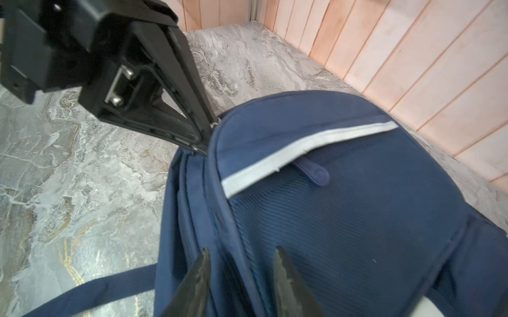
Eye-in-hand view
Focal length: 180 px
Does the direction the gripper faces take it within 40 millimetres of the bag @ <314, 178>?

No

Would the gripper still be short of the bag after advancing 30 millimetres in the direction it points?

Yes

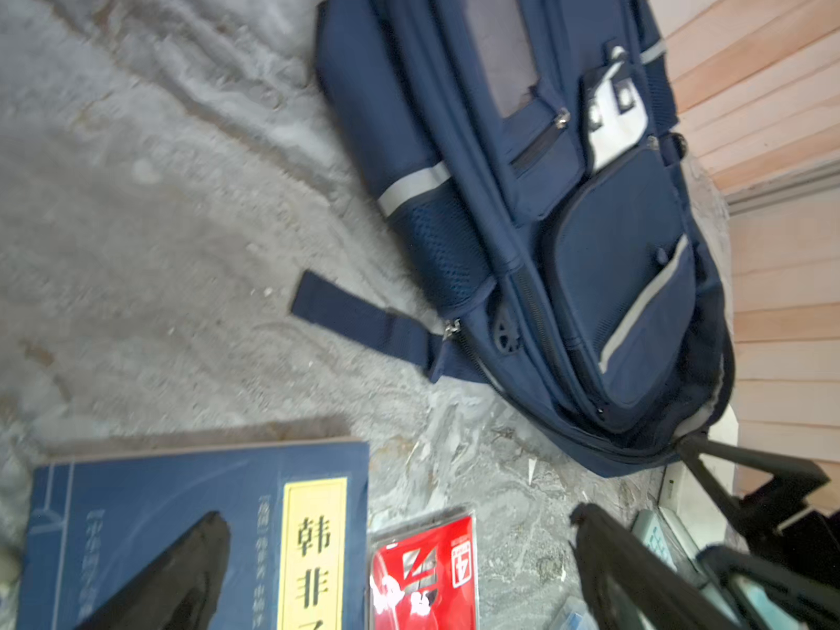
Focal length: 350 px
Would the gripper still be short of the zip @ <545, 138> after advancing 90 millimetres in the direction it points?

Yes

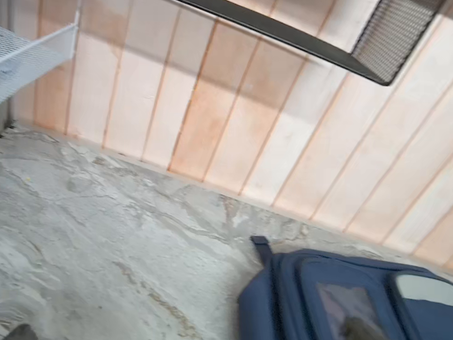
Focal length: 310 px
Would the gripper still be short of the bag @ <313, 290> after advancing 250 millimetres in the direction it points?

No

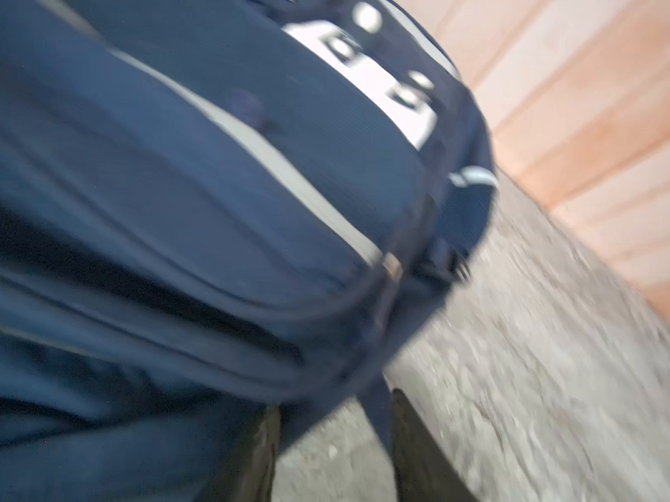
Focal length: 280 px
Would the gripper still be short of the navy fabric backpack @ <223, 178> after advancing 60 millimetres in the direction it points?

No

